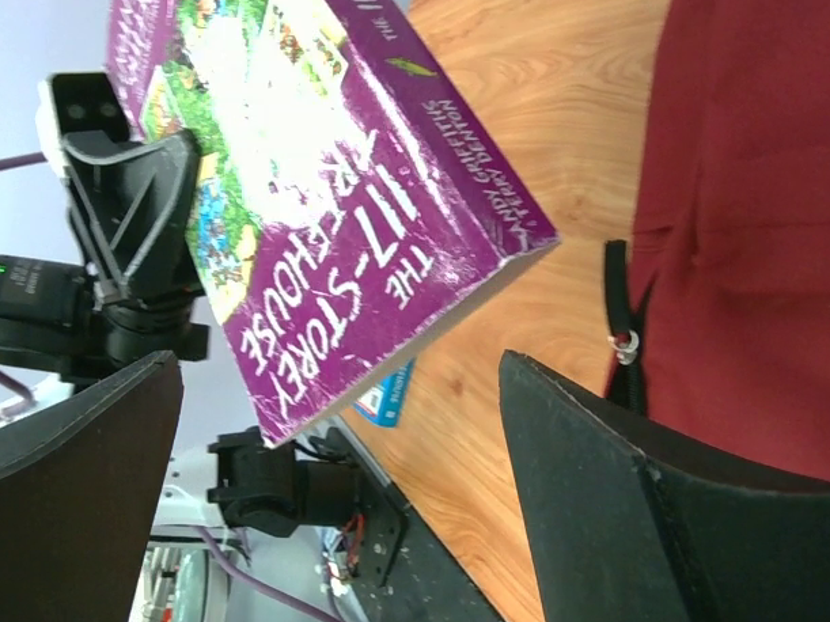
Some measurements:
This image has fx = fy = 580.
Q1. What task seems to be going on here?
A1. A robot arm is holding up a book near a red fabric item on a wooden table, perhaps to pack it.

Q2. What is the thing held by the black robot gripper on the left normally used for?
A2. It is a book, normally used for reading.

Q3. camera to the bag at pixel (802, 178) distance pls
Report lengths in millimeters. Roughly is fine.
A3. 207 millimetres

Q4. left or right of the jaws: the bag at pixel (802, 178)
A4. Right

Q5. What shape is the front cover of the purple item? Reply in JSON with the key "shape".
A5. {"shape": "rectangle"}

